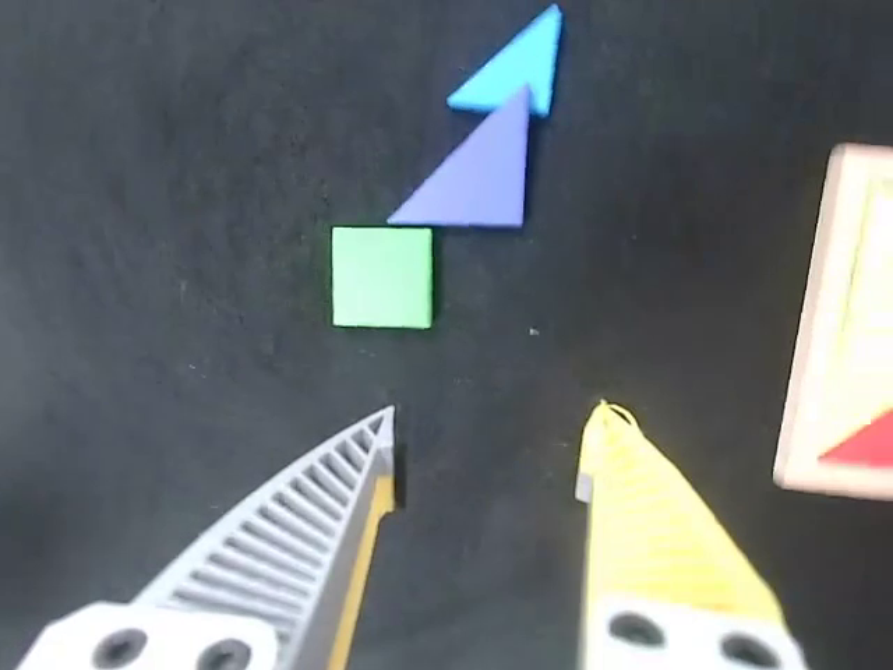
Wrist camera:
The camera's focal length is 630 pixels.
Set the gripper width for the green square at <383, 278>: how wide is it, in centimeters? 3.6 cm.
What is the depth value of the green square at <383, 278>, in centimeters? 22.3 cm.
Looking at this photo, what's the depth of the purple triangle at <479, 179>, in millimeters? 219 mm.
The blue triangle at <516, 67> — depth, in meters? 0.215 m.
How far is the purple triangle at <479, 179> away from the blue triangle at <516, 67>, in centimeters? 3.9 cm.
